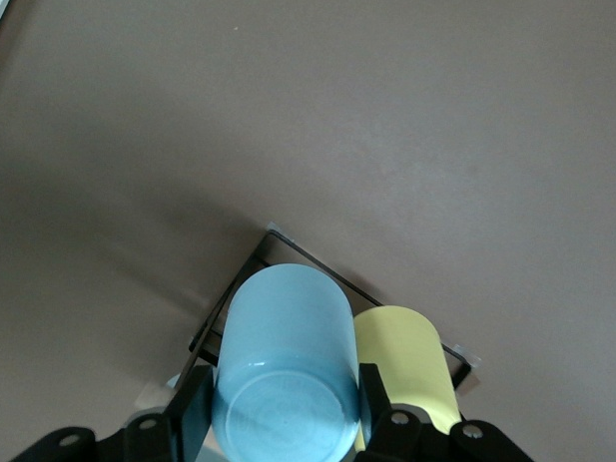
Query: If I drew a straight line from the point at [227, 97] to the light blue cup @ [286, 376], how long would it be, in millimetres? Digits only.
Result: 247
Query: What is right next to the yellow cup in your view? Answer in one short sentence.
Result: A light blue cup is right next to the yellow cup.
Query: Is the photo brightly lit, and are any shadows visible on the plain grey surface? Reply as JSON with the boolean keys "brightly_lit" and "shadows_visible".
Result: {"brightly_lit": false, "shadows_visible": true}
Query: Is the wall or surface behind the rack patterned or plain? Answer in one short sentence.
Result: It is plain, with no printed pattern.
